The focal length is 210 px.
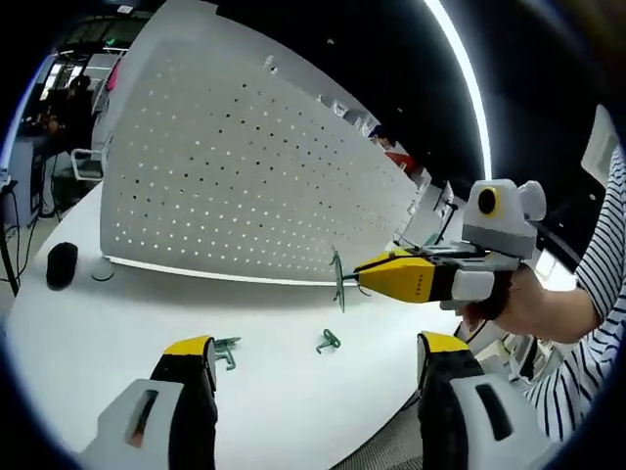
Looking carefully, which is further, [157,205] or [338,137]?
[338,137]

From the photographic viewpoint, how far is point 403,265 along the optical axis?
0.119 meters

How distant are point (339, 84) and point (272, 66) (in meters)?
1.168

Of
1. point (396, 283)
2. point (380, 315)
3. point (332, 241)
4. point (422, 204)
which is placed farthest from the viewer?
point (422, 204)

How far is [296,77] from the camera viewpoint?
225.6 centimetres

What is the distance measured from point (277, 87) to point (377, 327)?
0.546m

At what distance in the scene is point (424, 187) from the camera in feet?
14.501

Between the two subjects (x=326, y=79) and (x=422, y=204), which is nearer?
(x=326, y=79)

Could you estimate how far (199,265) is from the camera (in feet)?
1.109

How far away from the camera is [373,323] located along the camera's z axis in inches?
19.00

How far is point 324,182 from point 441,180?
5.105m

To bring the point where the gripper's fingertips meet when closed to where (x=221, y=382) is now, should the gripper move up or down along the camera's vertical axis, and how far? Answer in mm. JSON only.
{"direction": "down", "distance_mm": 123}

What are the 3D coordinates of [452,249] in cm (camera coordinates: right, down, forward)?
(12.3, 0.7, 15.6)

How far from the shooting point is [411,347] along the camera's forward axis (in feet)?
1.453

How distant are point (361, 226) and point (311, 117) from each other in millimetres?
301

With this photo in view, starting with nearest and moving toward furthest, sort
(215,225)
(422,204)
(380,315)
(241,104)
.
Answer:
(241,104), (215,225), (380,315), (422,204)

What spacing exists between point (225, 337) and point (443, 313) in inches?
35.96

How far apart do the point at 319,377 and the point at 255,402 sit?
11.5cm

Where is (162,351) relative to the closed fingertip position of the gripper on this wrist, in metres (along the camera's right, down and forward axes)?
(-0.189, 0.088, 0.056)

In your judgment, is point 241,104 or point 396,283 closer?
point 396,283

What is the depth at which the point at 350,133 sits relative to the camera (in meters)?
0.361

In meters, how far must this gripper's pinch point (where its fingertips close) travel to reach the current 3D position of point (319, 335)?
0.272

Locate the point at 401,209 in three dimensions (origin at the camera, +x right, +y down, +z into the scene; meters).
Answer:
(0.261, -0.096, 0.581)

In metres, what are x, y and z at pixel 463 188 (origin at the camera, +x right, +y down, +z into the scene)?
(3.611, -1.275, 3.983)

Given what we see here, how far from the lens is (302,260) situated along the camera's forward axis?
472 millimetres

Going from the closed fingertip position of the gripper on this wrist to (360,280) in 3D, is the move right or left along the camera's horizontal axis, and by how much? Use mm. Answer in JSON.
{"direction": "right", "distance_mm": 32}

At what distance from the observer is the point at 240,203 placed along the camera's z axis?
1.067 ft
